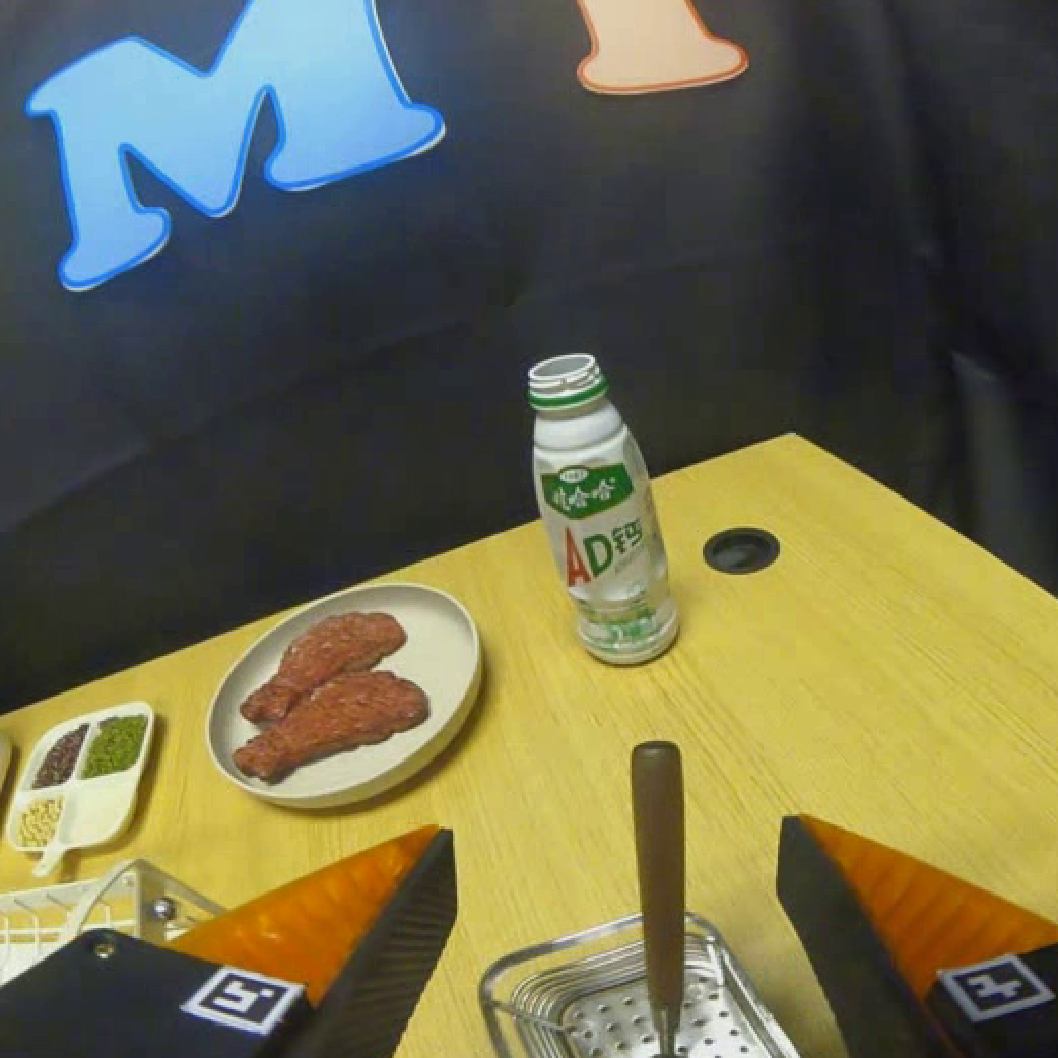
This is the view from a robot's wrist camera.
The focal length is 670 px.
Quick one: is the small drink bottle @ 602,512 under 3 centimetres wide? no
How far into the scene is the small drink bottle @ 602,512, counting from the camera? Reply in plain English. That's 31.4 centimetres.
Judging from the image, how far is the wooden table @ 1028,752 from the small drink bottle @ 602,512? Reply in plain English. 25.0 centimetres
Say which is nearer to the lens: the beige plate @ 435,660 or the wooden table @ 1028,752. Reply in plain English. Looks like the wooden table.
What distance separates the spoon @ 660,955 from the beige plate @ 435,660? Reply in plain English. It comes to 29.5 centimetres.
